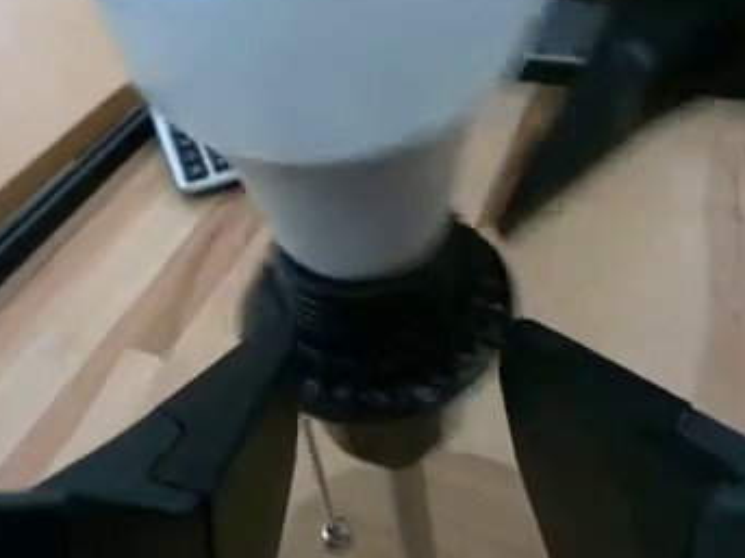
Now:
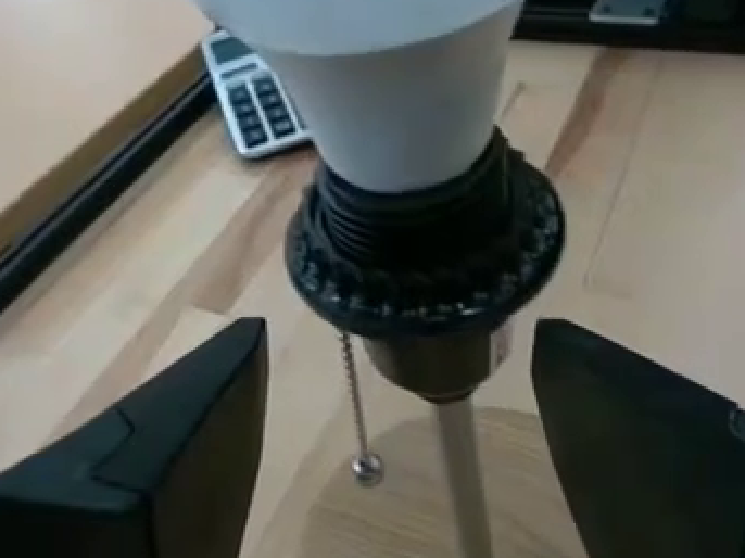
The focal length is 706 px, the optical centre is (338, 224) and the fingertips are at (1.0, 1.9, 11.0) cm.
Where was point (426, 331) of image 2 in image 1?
[385, 415]
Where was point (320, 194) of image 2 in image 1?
[276, 275]
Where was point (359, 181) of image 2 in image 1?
[317, 267]
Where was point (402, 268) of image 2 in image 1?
[362, 354]
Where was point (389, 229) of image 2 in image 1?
[349, 317]
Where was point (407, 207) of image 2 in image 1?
[366, 294]
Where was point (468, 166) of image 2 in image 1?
[426, 258]
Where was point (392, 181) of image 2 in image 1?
[350, 269]
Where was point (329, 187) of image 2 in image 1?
[285, 271]
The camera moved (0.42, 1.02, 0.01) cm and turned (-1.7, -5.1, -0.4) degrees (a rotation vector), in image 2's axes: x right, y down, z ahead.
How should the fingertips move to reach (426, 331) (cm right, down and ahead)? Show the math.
In image 1: (385, 415)
Lens distortion: small
With the camera's turn undone = (385, 415) rotated by (1.7, 5.1, 0.4) degrees = (447, 395)
Disparity in y = 395 - 331 = 64 px
Pixels from centre = 395 - 224 = 171 px
Depth = (focal length * move down - pixels from centre * move ahead) / disparity = (706 * 1.02 - 171 * 0.01) / 64 = (720.12 - 1.71) / 64 = 718.41 / 64 = 11.2 cm
Right of the camera = (x - centre x) * depth / focal length = (426 - 338) * 11.2 / 706 = 1.4 cm
Down from the camera = (y - centre y) * depth / focal length = (331 - 224) * 11.2 / 706 = 1.7 cm
Offset = (right, down, depth) - fingertips = (1.4, 1.7, 11.2) - (1.0, 1.9, 11.0) = (0.4, -0.2, 0.2) cm
Is that point where the fingertips would close? yes
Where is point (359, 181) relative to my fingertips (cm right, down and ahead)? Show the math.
In image 1: (317, 267)
Lens distortion: small
With the camera's turn undone = (317, 267) rotated by (1.7, 5.1, 0.4) degrees = (380, 246)
Disparity in y = 246 - 181 = 65 px
Pixels from centre = 246 - 224 = 22 px
Depth = (focal length * move down - pixels from centre * move ahead) / disparity = (706 * 1.02 - 22 * 0.01) / 65 = (720.12 - 0.22) / 65 = 719.9 / 65 = 11.1 cm
Right of the camera = (x - centre x) * depth / focal length = (359 - 338) * 11.1 / 706 = 0.3 cm
Down from the camera = (y - centre y) * depth / focal length = (181 - 224) * 11.1 / 706 = -0.7 cm
Offset = (right, down, depth) - fingertips = (0.3, -0.7, 11.1) - (1.0, 1.9, 11.0) = (-0.7, -2.6, 0.1) cm
Is that point where the fingertips would close? no
